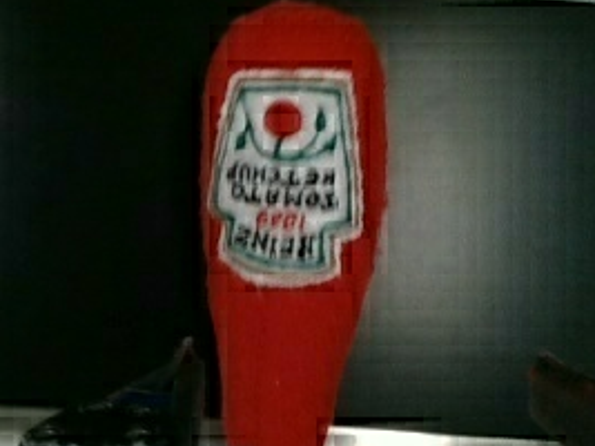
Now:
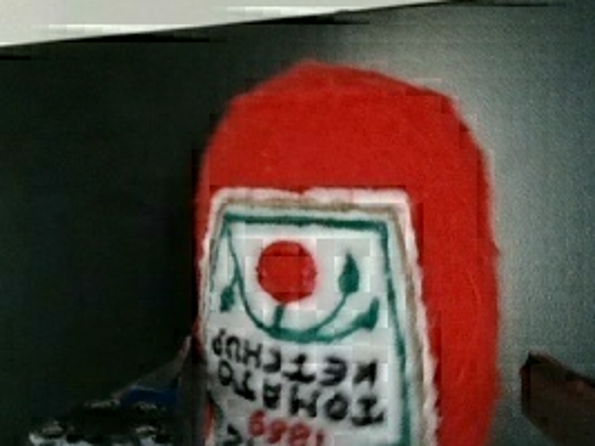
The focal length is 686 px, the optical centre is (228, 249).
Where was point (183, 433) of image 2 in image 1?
on the gripper
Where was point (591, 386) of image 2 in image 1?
on the gripper
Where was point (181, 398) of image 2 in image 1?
on the gripper
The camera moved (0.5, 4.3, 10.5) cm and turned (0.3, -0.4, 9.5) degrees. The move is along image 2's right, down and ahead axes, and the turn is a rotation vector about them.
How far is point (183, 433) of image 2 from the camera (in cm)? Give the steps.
Same point in image 1: it moves with the camera, so can't triangulate
Depth by eye ≈ 11.4 cm
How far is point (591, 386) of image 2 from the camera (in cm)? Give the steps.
Same point in image 1: it moves with the camera, so can't triangulate
Depth by eye ≈ 14.3 cm
